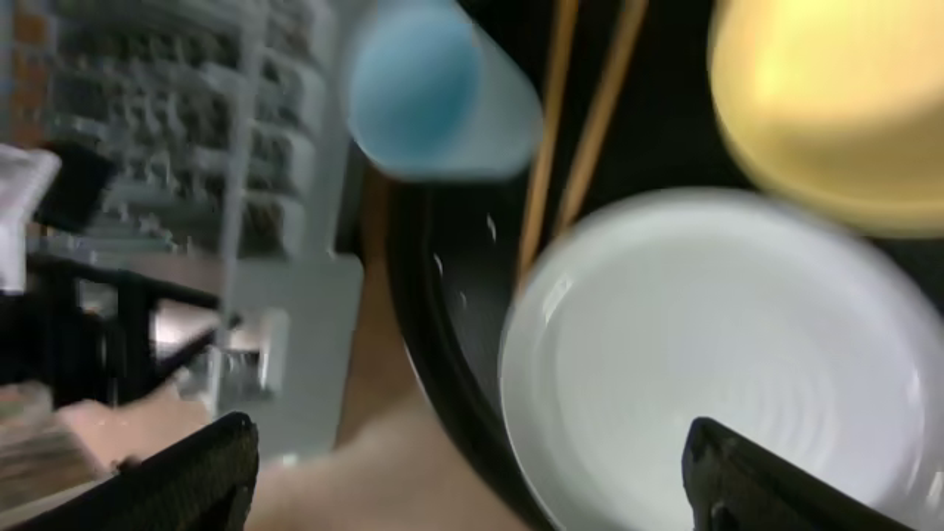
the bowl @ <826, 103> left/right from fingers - 14.6cm to the right
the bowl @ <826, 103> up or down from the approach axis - up
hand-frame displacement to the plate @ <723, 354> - 11.7cm to the right, then 5.8cm down, then 11.2cm forward
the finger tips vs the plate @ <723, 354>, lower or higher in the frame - lower
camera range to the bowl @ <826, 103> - 19.3cm
